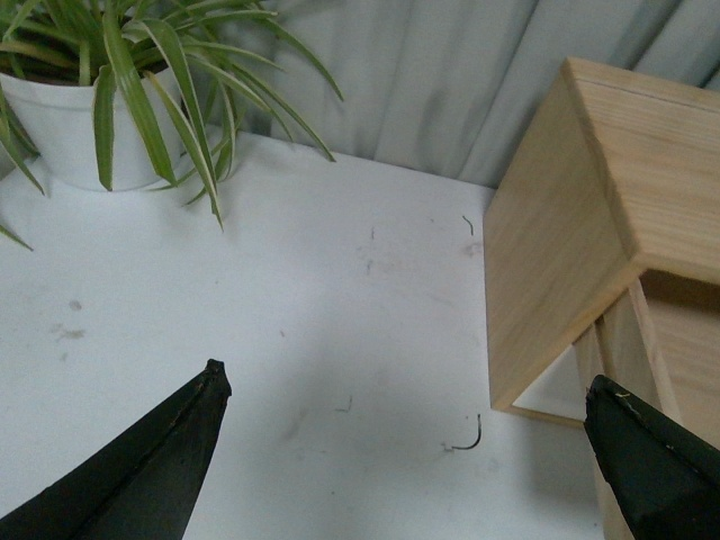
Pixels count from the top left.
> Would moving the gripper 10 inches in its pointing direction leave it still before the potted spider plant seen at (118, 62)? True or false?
True.
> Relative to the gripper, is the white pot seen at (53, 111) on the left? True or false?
True.
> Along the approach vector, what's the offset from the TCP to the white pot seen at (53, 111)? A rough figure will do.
33 centimetres.
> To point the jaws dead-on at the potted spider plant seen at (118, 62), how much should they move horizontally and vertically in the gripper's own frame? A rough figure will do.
Left by 20 centimetres and up by 4 centimetres.
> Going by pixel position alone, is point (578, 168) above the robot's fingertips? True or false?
True.
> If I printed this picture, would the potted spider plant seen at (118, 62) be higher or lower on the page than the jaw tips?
Higher.
